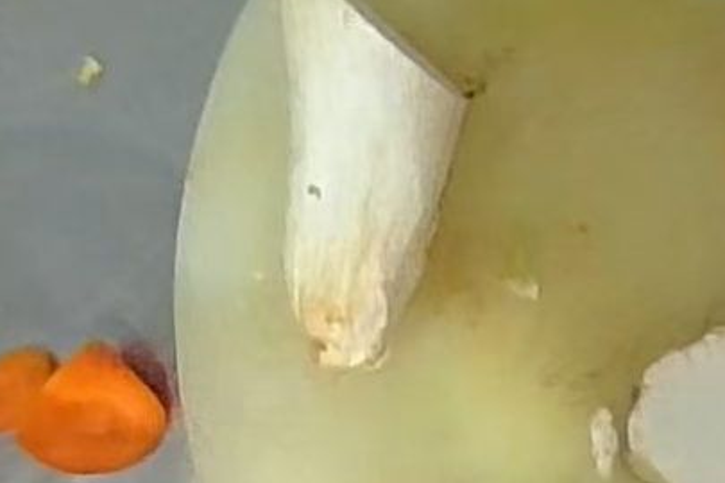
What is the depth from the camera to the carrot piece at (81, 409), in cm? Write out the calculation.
Edge pixels: (122, 354), (44, 466)
Physical size parallel to the image plane: about 4.9 cm
Apparent size = sqrt((122 - 44)^2 + (466 - 354)^2) = 136 px
Focal length: about 1200 px
Distance from the camera = focal length * physical size / apparent size = 1200 * 4.9 / 136 = 43.2 cm
